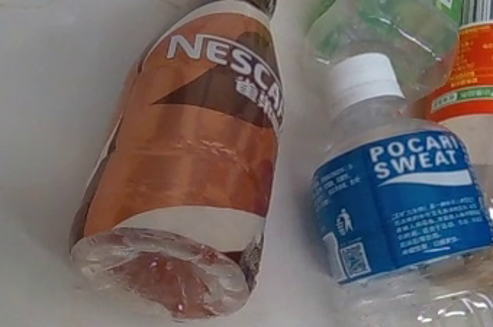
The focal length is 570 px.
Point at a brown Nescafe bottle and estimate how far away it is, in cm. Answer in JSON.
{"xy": [192, 142], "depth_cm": 16.0}
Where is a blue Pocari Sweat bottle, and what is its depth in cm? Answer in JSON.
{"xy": [415, 258], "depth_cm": 20.5}
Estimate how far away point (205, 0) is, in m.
0.20
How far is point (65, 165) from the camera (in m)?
0.20
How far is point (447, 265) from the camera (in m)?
0.20
